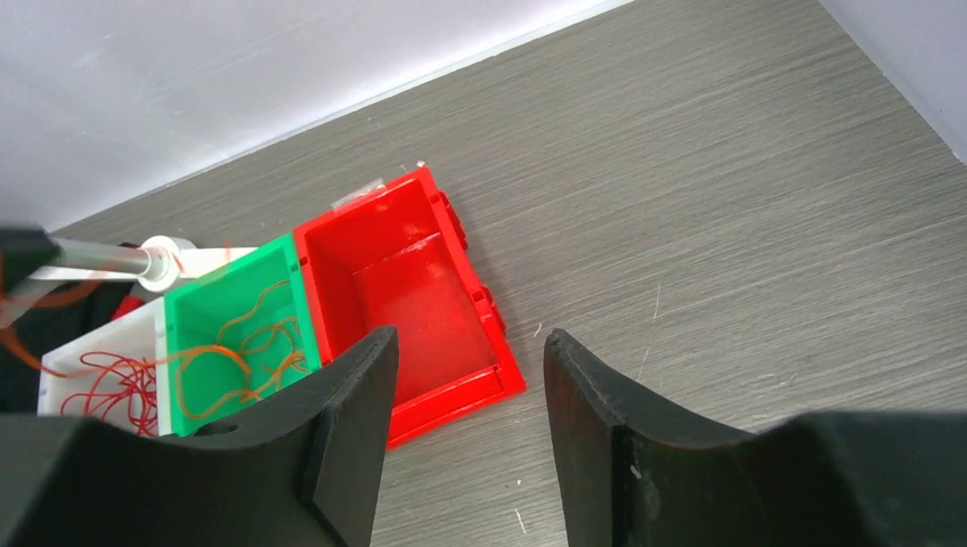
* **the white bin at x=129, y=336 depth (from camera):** 408 mm
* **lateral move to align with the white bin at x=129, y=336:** 288 mm left
